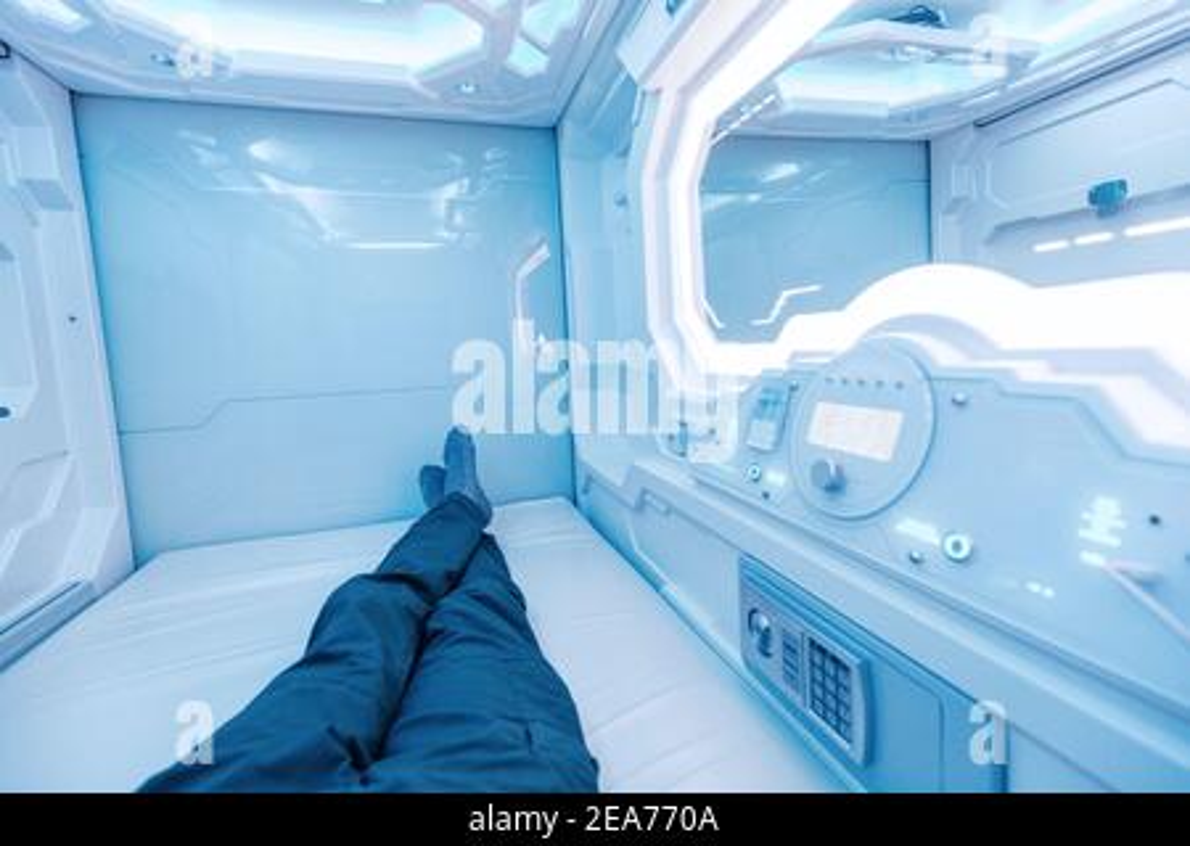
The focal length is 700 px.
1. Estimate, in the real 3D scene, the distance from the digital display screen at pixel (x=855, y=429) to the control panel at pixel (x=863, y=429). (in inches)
0.7in
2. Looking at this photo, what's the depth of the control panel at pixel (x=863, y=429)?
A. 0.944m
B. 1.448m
A.
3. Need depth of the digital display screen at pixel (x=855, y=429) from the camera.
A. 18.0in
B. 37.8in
B.
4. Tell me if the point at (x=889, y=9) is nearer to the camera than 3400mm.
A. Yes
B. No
A.
